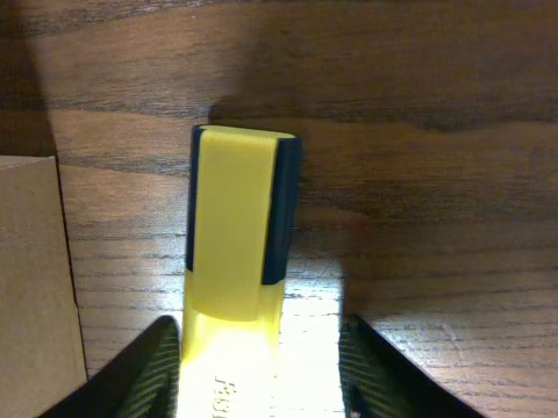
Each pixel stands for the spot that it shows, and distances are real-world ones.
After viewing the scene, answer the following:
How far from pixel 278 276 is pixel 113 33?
0.225 ft

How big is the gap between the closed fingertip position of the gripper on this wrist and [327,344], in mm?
20

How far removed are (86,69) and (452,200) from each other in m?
0.09

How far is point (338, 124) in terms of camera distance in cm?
8.6

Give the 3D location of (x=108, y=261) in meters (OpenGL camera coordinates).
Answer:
(-0.048, -0.015, -0.104)

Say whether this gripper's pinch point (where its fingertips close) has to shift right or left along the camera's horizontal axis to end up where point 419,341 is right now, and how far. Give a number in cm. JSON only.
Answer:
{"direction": "right", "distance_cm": 4.2}

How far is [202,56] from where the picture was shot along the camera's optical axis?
85 millimetres

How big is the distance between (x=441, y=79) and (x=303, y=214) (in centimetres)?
4.2

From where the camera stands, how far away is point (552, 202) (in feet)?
0.28

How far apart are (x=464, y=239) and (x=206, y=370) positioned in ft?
0.22

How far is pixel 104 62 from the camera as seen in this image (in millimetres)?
88

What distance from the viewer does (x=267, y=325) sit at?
81 mm

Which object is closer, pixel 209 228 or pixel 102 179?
pixel 209 228

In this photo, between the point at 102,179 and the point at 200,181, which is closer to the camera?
the point at 200,181

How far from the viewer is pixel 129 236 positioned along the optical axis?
101 mm

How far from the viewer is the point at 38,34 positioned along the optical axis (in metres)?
0.09

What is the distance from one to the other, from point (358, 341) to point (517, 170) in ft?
0.17

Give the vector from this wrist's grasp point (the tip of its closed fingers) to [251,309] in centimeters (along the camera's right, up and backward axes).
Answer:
(0.0, 1.4, 1.7)

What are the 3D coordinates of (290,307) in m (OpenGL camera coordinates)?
(0.003, -0.026, -0.101)

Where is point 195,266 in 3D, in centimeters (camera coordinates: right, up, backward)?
(-1.7, -1.2, -7.8)

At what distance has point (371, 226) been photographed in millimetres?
92

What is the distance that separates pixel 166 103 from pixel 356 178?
1.91 inches

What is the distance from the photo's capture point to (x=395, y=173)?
0.09 meters
